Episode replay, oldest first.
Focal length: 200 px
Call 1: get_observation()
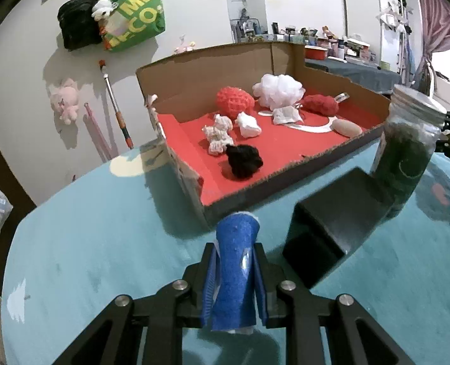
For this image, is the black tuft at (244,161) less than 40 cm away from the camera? yes
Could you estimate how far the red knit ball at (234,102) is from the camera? It's about 29.9 cm away.
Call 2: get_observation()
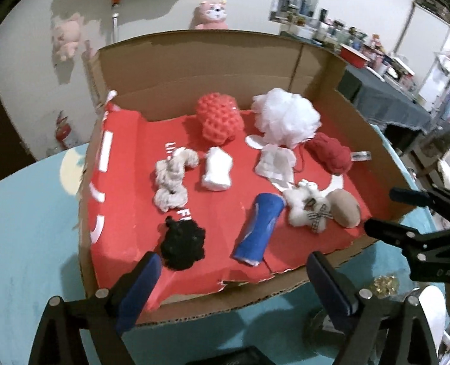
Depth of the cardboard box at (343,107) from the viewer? The camera is 25.8 cm from the cardboard box at (343,107).
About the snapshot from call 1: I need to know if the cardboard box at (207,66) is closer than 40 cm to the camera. yes
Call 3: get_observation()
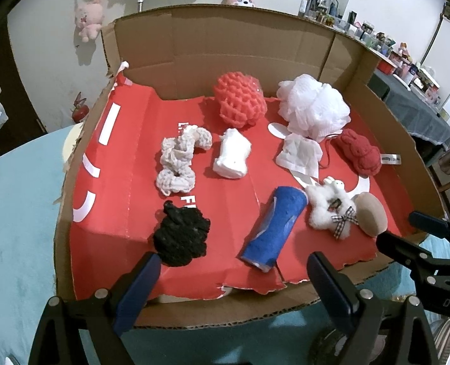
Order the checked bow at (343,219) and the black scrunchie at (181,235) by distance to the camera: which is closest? the black scrunchie
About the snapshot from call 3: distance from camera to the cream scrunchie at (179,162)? Roughly 16.0 cm.
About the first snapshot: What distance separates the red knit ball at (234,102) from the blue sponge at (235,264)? It's about 26.6 cm.
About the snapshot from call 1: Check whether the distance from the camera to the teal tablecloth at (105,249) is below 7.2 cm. no
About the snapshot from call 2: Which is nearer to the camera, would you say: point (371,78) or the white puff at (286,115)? The white puff at (286,115) is closer to the camera.
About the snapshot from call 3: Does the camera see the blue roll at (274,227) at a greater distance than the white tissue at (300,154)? no
